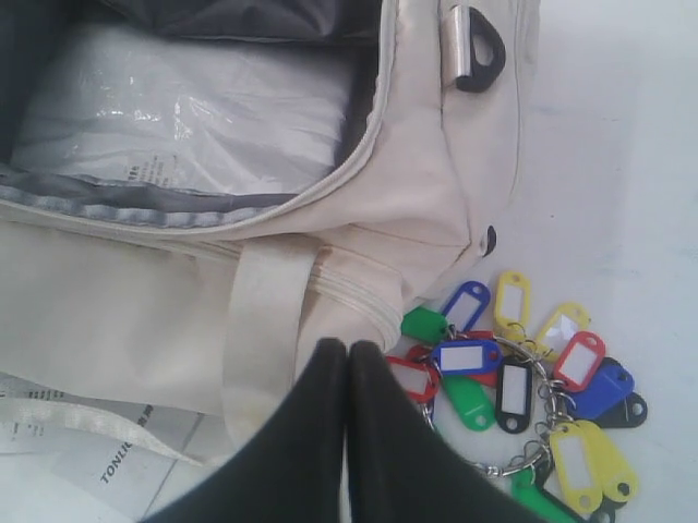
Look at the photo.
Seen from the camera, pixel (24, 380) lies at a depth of 13 in.
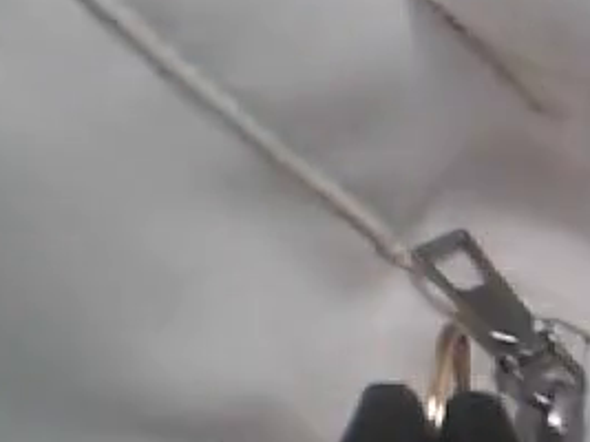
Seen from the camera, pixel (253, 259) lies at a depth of 6 in.
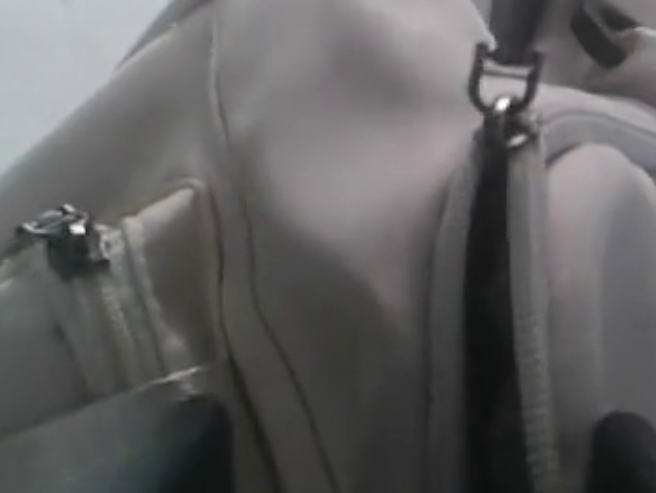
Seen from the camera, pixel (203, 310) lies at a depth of 6 in.
